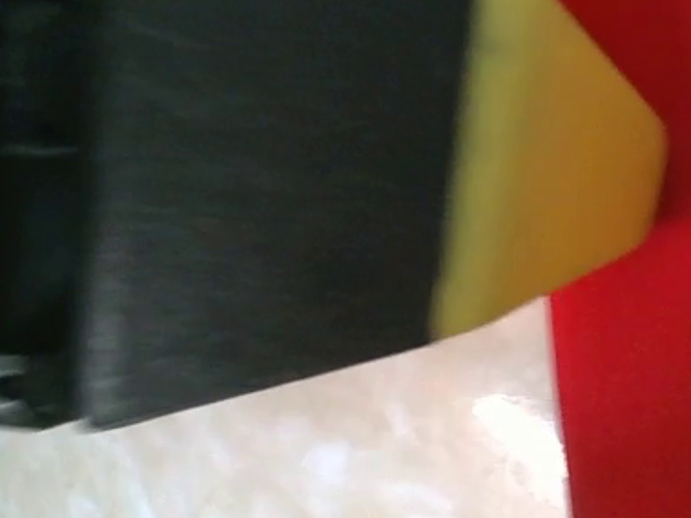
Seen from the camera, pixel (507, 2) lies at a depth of 6 cm.
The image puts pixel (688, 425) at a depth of 9 cm.
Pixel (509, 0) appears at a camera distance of 6 cm.
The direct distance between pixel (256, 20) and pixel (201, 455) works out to 14 cm.
